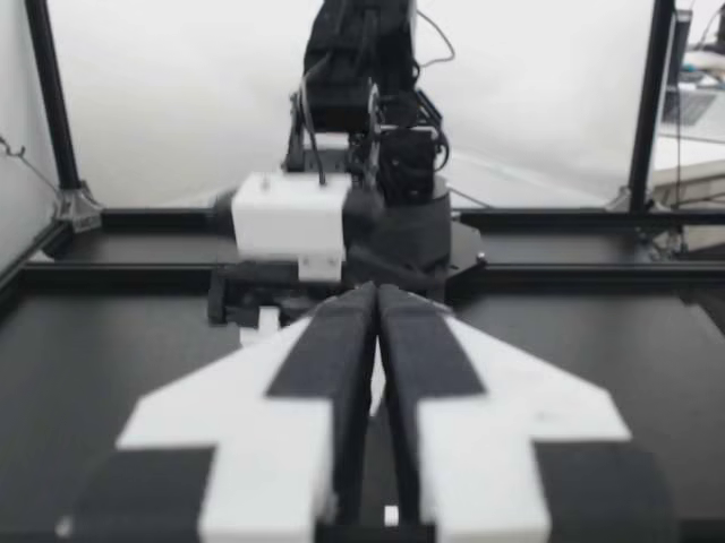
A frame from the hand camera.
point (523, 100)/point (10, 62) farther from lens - Point (523, 100)
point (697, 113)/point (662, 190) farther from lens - Point (697, 113)
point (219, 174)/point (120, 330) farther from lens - Point (219, 174)
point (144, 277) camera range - 80 centimetres
